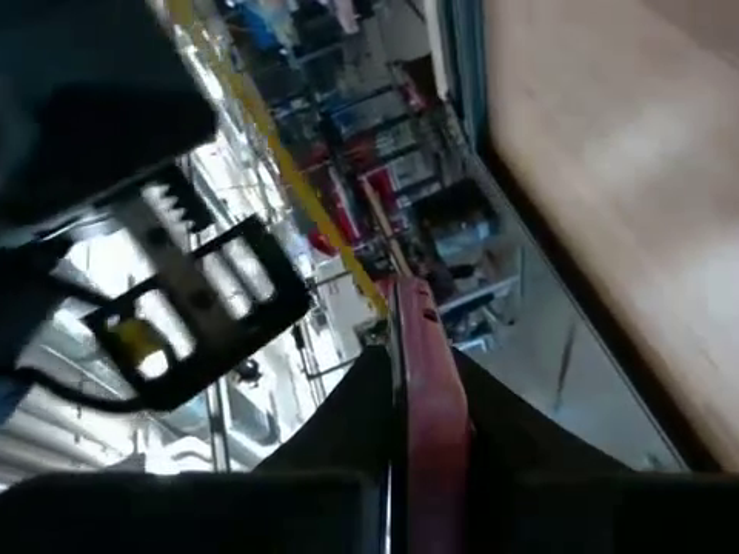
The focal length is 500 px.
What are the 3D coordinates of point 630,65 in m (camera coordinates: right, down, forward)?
(0.156, -0.127, 0.296)

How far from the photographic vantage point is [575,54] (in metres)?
0.351

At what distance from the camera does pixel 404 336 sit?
90 mm

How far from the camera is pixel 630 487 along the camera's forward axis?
0.035 meters

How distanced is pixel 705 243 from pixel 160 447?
345.3cm

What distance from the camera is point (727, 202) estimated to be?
10.40 inches

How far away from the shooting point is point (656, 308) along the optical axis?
0.384 metres

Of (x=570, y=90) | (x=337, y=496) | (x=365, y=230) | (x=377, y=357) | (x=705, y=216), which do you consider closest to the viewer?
(x=337, y=496)

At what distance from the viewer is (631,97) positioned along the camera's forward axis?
12.14 inches

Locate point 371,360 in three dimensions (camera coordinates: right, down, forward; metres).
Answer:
(0.000, 0.016, 0.094)

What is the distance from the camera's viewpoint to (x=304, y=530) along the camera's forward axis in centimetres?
3.5

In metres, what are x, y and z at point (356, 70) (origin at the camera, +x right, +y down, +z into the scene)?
(-0.115, -1.818, 4.378)

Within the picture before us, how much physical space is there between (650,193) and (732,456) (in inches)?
8.22

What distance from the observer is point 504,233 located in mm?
3581

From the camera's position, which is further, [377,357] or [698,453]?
[698,453]

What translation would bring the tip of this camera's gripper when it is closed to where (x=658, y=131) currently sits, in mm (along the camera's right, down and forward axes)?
(163, -107, 188)

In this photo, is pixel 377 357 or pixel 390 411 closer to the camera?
pixel 390 411

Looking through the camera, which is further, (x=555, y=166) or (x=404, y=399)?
(x=555, y=166)

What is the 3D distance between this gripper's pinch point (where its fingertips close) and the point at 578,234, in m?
0.418

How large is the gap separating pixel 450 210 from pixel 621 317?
340.5cm

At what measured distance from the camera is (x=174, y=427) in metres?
3.246

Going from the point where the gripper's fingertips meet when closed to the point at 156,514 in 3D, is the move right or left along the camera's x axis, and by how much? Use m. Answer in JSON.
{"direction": "left", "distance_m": 0.025}

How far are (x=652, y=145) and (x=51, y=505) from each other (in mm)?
351

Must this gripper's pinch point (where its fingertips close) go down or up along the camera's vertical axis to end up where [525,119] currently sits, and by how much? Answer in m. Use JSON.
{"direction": "up", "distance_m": 0.173}

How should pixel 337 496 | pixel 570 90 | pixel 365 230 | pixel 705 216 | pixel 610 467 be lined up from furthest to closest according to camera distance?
pixel 365 230 → pixel 570 90 → pixel 705 216 → pixel 610 467 → pixel 337 496

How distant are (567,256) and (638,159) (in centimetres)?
20.7

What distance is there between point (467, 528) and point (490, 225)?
3.765 metres
